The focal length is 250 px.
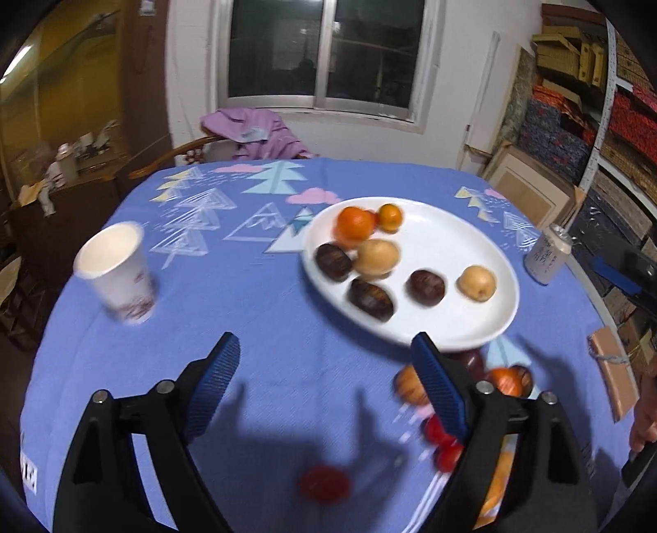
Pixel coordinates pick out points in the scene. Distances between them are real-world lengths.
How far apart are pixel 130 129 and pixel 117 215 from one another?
731 millimetres

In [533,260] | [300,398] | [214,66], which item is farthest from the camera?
[214,66]

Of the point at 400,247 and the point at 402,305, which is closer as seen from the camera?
the point at 402,305

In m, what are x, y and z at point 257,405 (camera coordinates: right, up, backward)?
(-0.052, -0.105, -0.171)

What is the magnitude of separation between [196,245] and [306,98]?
124.2cm

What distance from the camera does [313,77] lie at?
1.062 meters

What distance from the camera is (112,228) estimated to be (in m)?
0.182

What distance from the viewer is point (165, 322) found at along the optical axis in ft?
0.691

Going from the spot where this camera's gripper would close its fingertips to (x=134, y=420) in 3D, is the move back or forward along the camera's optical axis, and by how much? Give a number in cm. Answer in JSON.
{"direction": "back", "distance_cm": 7.5}

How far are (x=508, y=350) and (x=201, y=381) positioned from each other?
0.964 feet

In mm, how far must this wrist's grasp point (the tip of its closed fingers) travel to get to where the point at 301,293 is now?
128

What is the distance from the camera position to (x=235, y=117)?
855 mm

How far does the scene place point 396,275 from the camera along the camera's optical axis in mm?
277

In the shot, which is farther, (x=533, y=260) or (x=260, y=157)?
(x=260, y=157)

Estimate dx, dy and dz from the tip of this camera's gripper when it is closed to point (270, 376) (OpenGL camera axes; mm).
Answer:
(-44, -52, -60)

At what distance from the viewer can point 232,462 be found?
0.441 feet

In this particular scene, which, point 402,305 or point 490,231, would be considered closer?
point 402,305

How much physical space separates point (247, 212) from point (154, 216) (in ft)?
0.532

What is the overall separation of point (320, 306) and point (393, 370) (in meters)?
0.093

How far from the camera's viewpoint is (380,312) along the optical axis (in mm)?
206

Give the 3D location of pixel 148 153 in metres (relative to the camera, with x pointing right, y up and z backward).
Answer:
(-0.779, 0.518, -0.830)

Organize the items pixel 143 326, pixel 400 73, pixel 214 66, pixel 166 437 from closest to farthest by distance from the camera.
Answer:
pixel 166 437
pixel 143 326
pixel 214 66
pixel 400 73

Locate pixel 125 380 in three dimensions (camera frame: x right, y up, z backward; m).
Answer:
(-0.180, -0.099, -0.158)

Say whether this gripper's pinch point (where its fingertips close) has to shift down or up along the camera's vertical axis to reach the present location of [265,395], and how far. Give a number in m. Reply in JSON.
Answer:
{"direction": "down", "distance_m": 0.064}

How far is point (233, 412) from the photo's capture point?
0.164 metres

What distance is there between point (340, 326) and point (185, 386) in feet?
0.566

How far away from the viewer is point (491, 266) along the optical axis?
279 mm
